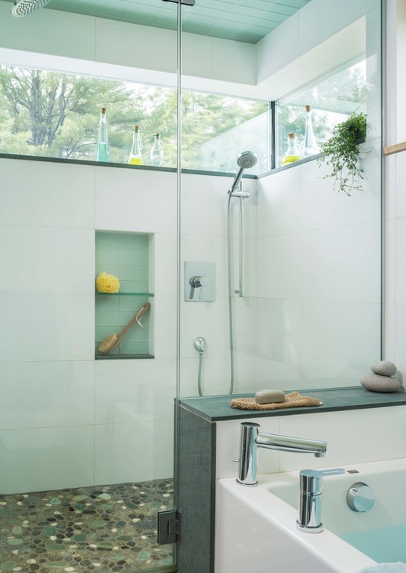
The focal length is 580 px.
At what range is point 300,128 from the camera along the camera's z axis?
2351 millimetres

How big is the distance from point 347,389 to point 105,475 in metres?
1.05

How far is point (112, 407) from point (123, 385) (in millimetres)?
84

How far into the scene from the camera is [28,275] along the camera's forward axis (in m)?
1.99

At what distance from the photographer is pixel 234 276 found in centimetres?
221

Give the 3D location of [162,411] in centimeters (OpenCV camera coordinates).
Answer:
(-15, 46, 214)

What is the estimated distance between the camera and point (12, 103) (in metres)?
1.94

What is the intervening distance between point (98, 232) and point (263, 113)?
0.82 metres

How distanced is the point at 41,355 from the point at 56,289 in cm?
23

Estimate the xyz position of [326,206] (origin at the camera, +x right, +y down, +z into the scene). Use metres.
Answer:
(0.52, -0.34, 2.44)

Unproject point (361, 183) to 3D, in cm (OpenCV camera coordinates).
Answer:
(69, -45, 250)

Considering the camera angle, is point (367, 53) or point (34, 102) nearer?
point (34, 102)

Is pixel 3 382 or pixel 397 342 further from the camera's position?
pixel 397 342

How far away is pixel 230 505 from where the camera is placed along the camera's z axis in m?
1.82

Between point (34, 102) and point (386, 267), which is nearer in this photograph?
point (34, 102)

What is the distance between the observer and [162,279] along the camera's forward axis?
213 cm

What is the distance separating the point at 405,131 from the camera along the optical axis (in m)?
2.45

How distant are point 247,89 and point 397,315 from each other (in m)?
1.12

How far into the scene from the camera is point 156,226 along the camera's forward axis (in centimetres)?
212

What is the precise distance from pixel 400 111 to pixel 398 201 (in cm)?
39

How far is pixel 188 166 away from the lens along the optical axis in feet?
7.08
